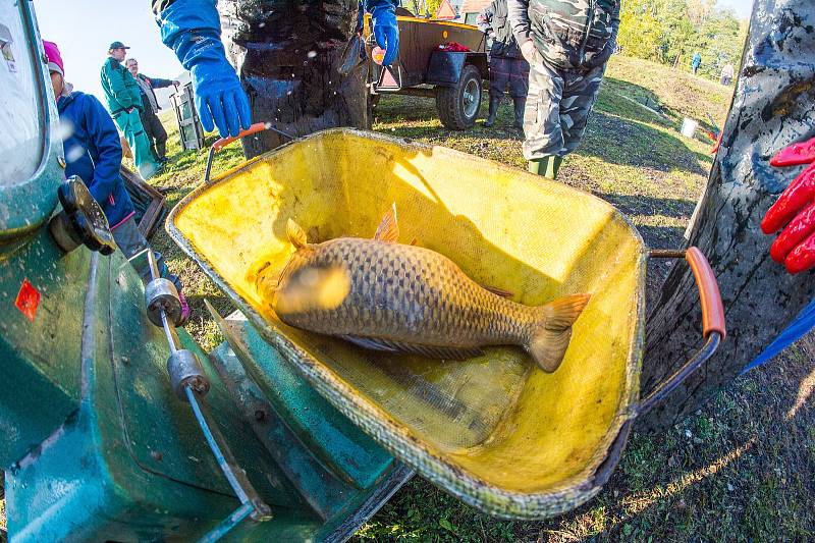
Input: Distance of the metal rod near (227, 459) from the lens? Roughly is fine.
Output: about 0.76 meters
